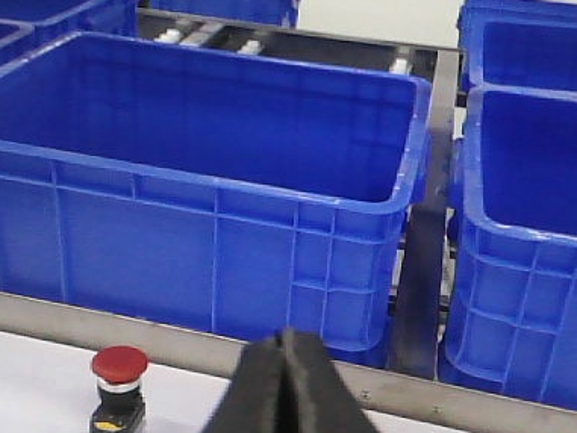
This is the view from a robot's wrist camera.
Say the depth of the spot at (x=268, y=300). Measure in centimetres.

61.2 centimetres

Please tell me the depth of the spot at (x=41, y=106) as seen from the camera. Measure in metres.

0.812 metres

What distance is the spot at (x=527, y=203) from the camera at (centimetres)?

83.6 centimetres

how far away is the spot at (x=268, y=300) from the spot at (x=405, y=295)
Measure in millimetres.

154 millimetres

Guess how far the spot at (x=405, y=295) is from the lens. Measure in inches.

27.7 inches

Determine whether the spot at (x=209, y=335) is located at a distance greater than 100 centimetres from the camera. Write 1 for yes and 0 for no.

0

